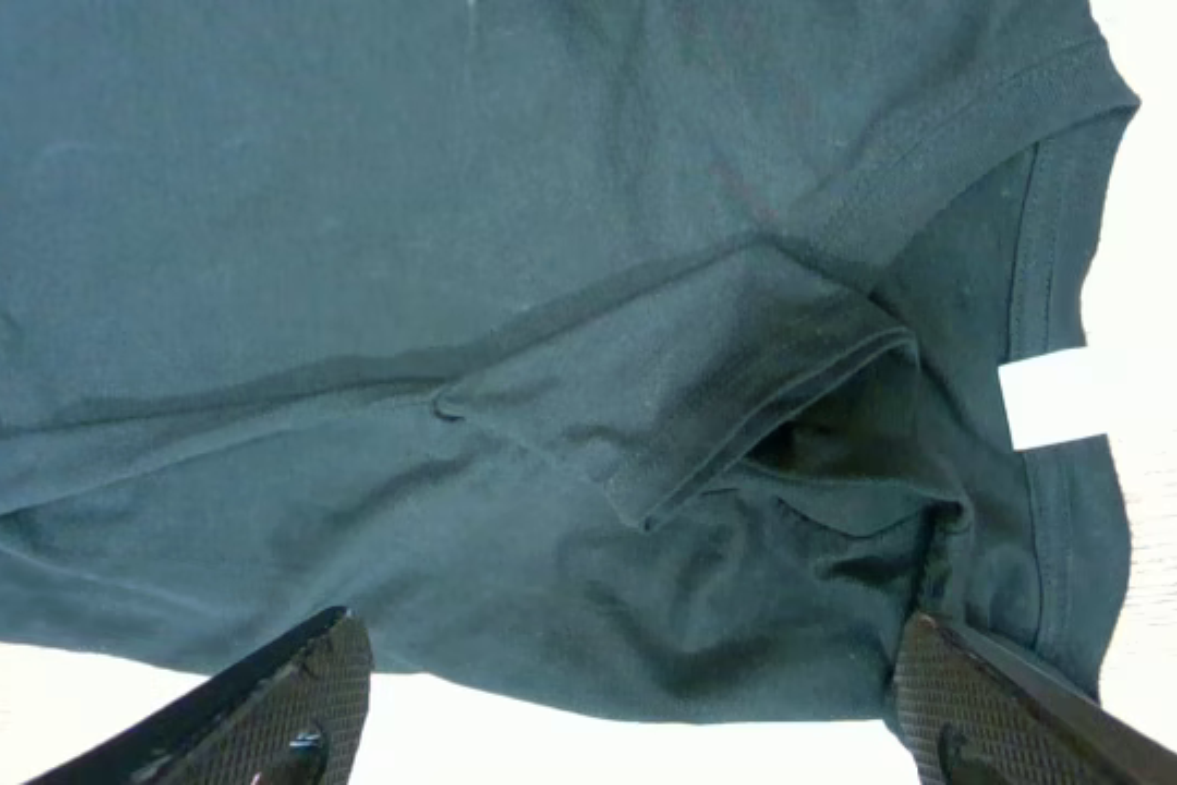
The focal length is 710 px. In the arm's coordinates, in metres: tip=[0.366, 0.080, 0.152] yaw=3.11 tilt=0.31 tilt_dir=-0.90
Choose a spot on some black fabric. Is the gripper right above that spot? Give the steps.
Black fabric: pixel (491, 312)
Going straight down, the gripper lands at: (726, 410)
Error right in the image ≈ -0.089 m
Error up in the image ≈ 0.030 m
Image right, in the arm's axes = (cos(yaw), sin(yaw)) = (cos(3.11), sin(3.11)) = (-1.000, 0.032)
Image up, in the arm's axes = (-sin(yaw), cos(yaw)) = (-0.032, -1.000)
Move = error right × image right + error up × image up = -0.089 × (-1.000, 0.032) + 0.030 × (-0.032, -1.000) = (0.088, -0.033) m
Goal = tip + move = (0.366, 0.080) + (0.088, -0.033) = (0.454, 0.047) m
Distance to move = √(0.088² + (-0.033)²) = 0.094 m
Lined up (within 0.02 m)? 0.094 ≥ 0.02, so no
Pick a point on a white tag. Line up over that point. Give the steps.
White tag: pixel (1058, 384)
Going straight down, the gripper lands at: (726, 410)
Error right in the image ≈ 0.105 m
Error up in the image ≈ 0.013 m
Image right, in the arm's axes = (cos(yaw), sin(yaw)) = (cos(3.11), sin(3.11)) = (-1.000, 0.032)
Image up, in the arm's axes = (-sin(yaw), cos(yaw)) = (-0.032, -1.000)
Move = error right × image right + error up × image up = 0.105 × (-1.000, 0.032) + 0.013 × (-0.032, -1.000) = (-0.105, -0.010) m
Goal = tip + move = (0.366, 0.080) + (-0.105, -0.010) = (0.261, 0.070) m
Distance to move = √((-0.105)² + (-0.010)²) = 0.105 m
Lined up to begin with (within 0.02 m)? 0.105 ≥ 0.02, so no
